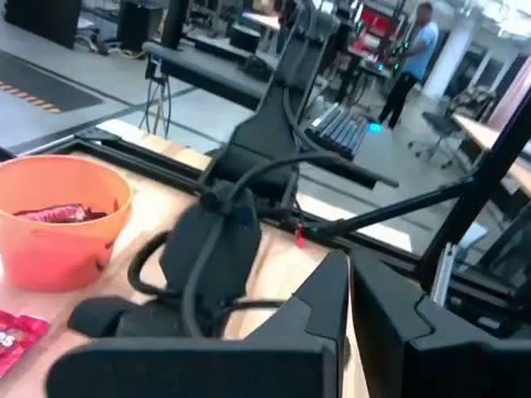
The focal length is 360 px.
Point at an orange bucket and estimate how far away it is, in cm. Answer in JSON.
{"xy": [55, 254], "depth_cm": 38.5}
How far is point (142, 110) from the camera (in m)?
3.037
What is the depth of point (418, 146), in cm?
517.1
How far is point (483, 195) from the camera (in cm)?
63.1
